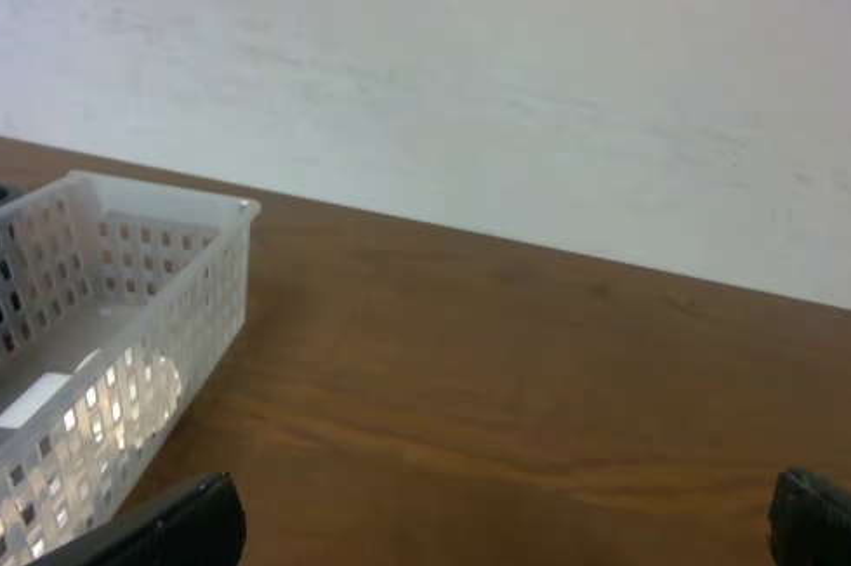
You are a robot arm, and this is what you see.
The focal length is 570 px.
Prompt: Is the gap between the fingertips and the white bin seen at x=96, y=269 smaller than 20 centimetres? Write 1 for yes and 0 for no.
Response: 0

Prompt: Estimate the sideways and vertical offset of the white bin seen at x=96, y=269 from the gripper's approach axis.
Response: left 27.0 centimetres / down 6.0 centimetres

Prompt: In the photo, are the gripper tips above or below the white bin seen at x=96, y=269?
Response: below

